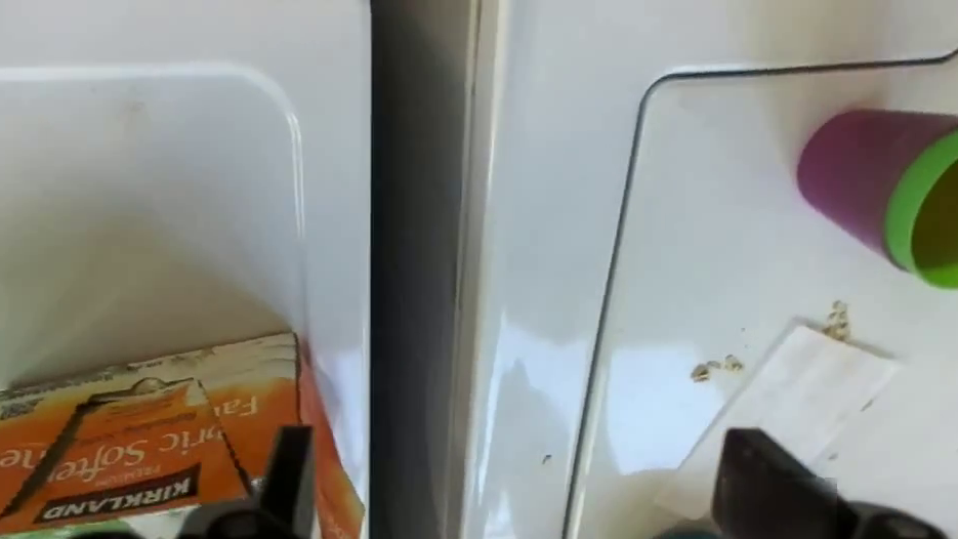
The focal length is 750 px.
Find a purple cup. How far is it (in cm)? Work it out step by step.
Position in the image: (852, 173)
Edge pixels: (905, 271), (915, 111)
Apparent span = √((915 - 905)² + (271 - 111)²) = 160 px
Real span ≈ 8.1 cm
Depth = focal length × real span / apparent span = 750 × 8.1 / 160 = 38.0 cm
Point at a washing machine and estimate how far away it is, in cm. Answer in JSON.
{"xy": [693, 237], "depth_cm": 45.2}
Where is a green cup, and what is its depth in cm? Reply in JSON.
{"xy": [949, 216], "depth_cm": 38.2}
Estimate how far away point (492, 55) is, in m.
0.378
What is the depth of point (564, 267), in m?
0.450
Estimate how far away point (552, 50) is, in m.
0.379
